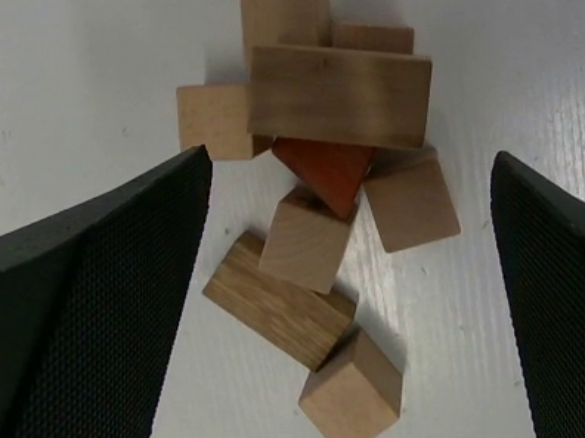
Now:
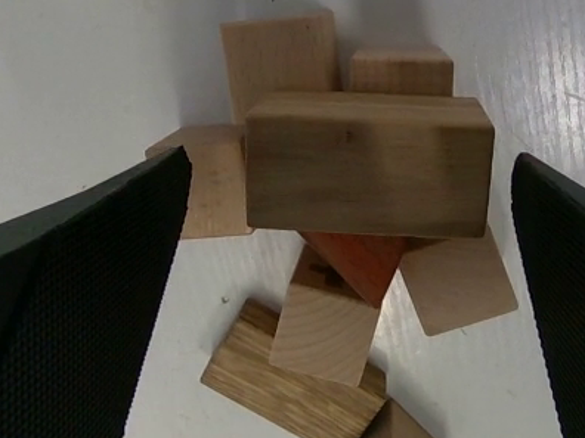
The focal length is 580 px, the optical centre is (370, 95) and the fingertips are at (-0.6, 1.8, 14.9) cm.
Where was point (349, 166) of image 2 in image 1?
[324, 87]
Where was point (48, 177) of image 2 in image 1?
[100, 116]
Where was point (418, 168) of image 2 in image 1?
[376, 90]
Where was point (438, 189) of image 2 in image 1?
[389, 107]
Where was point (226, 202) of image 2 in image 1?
[234, 130]
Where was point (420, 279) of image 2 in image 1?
[382, 204]
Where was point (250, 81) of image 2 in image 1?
[259, 37]
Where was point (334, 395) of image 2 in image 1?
[310, 311]
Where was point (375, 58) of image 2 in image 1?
[355, 24]
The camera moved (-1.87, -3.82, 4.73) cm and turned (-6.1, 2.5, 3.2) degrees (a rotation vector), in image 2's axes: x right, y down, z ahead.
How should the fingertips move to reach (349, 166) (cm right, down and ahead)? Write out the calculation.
In image 1: (324, 87)
Lens distortion: small
Corrected for the turn = (324, 87) rotated by (6.1, -2.5, -3.2) degrees = (296, 28)
Parallax in y = 28 - 166 = -138 px
Pixels from centre = 28 - 95 = -67 px
Depth = (focal length * move down - pixels from centre * move ahead) / parallax = (580 * (-3.82) - (-67) * 4.73) / (-138) = (-2215.6 - (-316.91)) / (-138) = -1898.69 / (-138) = 13.8 cm
Right of the camera = (x - centre x) * depth / focal length = (349 - 370) * 13.8 / 580 = -0.5 cm
Down from the camera = (y - centre y) * depth / focal length = (166 - 95) * 13.8 / 580 = 1.7 cm
From the fingertips = (right, down, depth) - fingertips = (-0.5, 1.7, 13.8) - (-0.6, 1.8, 14.9) = (0.1, -0.1, -1.1) cm
Between the fingers? yes
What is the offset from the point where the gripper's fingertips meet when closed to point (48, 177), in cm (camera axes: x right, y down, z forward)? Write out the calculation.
In image 1: (100, 116)
Lens distortion: small
Corrected for the turn = (100, 116) rotated by (6.1, -2.5, -3.2) degrees = (68, 70)
Parallax in y = 70 - 177 = -107 px
Pixels from centre = 70 - 95 = -25 px
Depth = (focal length * move down - pixels from centre * move ahead) / parallax = (580 * (-3.82) - (-25) * 4.73) / (-107) = (-2215.6 - (-118.25)) / (-107) = -2097.35 / (-107) = 19.6 cm
Right of the camera = (x - centre x) * depth / focal length = (48 - 370) * 19.6 / 580 = -10.9 cm
Down from the camera = (y - centre y) * depth / focal length = (177 - 95) * 19.6 / 580 = 2.8 cm
From the fingertips = (right, down, depth) - fingertips = (-10.9, 2.8, 19.6) - (-0.6, 1.8, 14.9) = (-10.3, 1.0, 4.7) cm
Between the fingers? no
